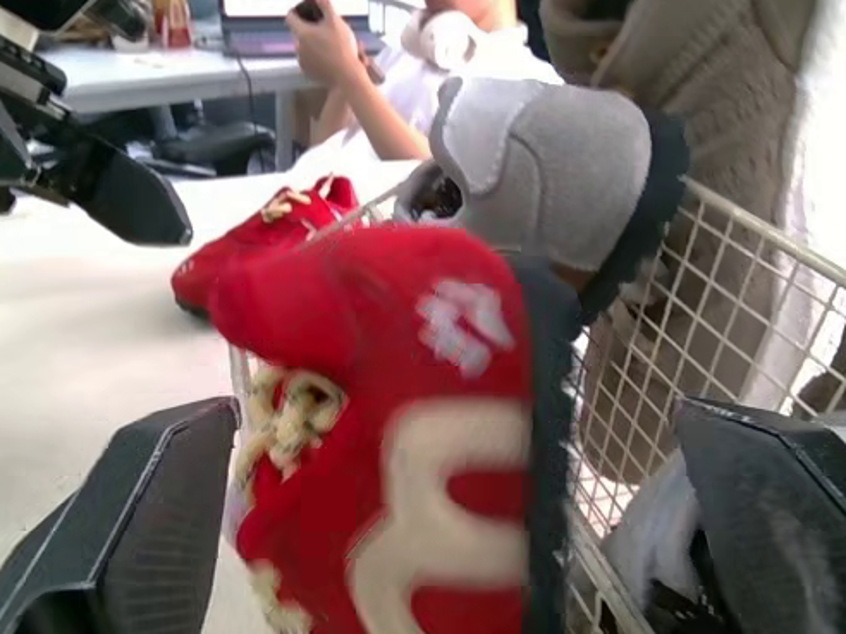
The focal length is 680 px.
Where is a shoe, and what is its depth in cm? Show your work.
Position in the image: (291, 217)
Endpoints: (176, 301), (346, 178)
Size in the image = √((346 - 176)² + (301 - 178)²) = 210 px
True size ≈ 15.8 cm
Depth = focal length × true size / size in the image = 680 × 15.8 / 210 = 51.2 cm
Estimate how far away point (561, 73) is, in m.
0.244
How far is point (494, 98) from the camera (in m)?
0.172
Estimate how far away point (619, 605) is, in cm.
12.7
